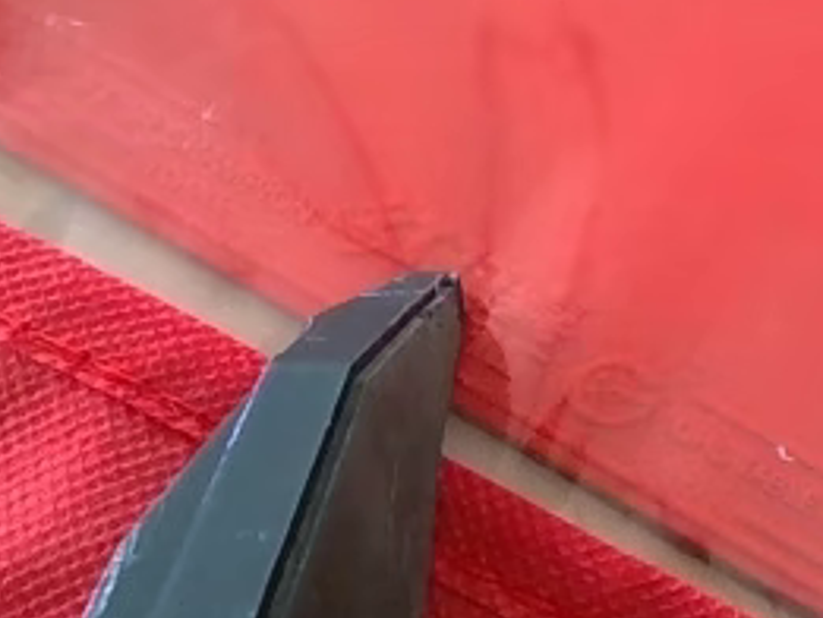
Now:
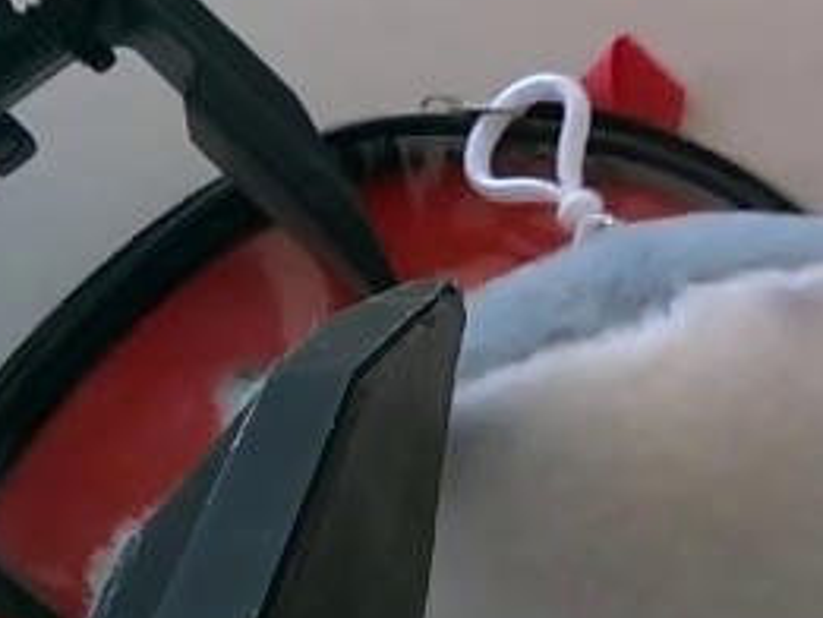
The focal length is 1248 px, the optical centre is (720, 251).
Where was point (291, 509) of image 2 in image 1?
on the gripper
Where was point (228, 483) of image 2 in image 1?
on the gripper
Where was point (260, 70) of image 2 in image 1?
out of view
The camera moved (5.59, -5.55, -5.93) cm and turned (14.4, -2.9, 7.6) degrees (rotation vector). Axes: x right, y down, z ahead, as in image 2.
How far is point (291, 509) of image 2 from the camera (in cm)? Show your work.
Match in image 1: it moves with the camera, so can't triangulate
Estimated depth: about 8.3 cm
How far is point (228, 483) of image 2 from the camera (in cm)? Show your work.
Match in image 1: it moves with the camera, so can't triangulate
Estimated depth: about 8.5 cm
